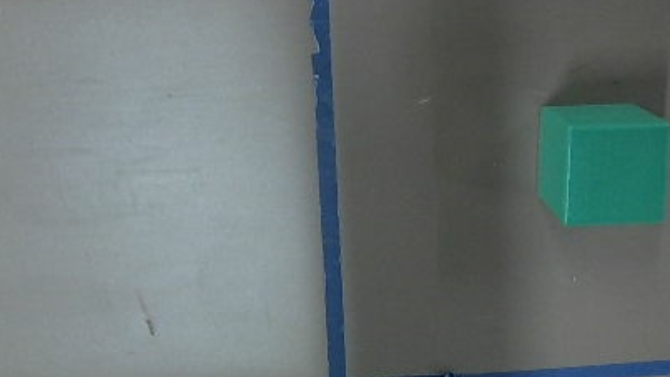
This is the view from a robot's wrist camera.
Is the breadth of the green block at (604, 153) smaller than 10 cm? Yep
